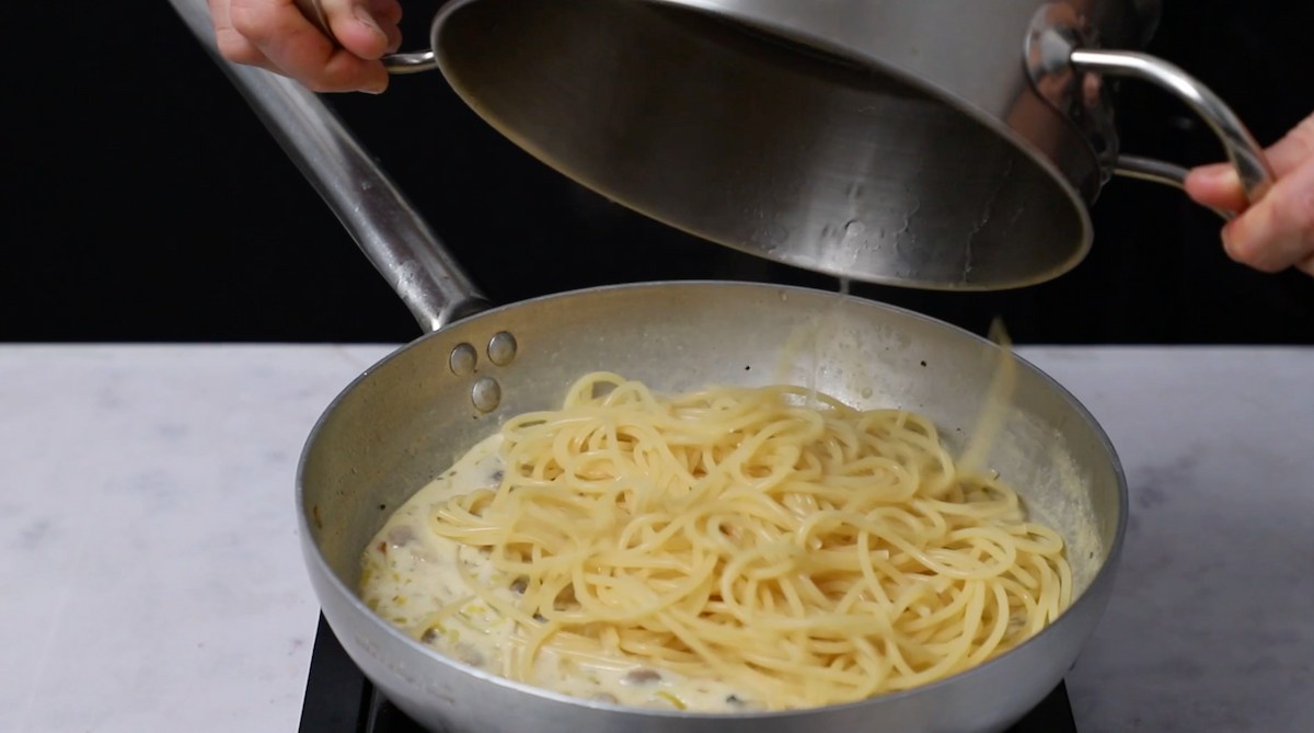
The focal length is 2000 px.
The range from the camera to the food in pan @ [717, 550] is 73.0 centimeters.
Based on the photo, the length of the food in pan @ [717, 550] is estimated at 25.9 centimeters.
